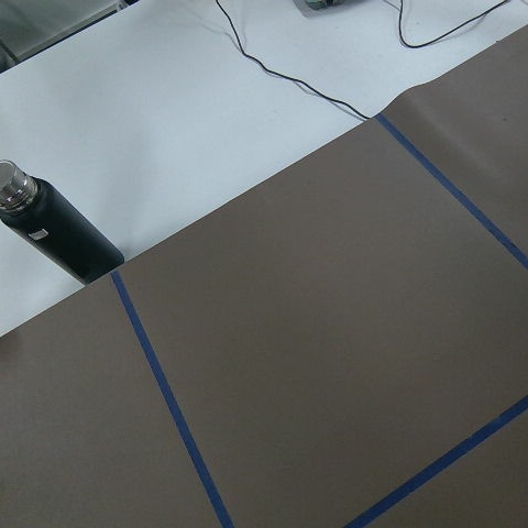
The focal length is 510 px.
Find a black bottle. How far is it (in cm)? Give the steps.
Position in the image: (30, 204)
Opposite edges: (28, 242), (67, 201)
Apparent size = sqrt((67 - 28)^2 + (242 - 201)^2) = 57 px
Real size: about 6.6 cm
Distance from the camera = focal length * real size / apparent size = 510 * 6.6 / 57 = 59.1 cm
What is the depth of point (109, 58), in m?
1.011
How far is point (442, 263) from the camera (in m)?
0.573
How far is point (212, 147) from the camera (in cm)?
85.5
